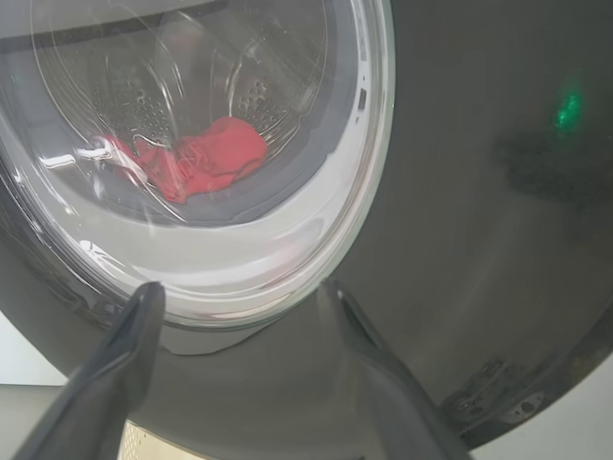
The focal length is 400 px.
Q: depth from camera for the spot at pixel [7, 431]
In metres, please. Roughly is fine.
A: About 0.46 m from the camera.
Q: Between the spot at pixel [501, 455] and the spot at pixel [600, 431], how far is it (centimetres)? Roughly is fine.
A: About 23 cm.
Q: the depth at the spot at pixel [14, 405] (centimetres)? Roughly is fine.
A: 49 cm or so.
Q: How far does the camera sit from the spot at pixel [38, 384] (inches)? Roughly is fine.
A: 20 in from the camera.
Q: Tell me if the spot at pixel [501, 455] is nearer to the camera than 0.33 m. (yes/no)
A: No.
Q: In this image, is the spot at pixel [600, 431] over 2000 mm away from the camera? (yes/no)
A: No.
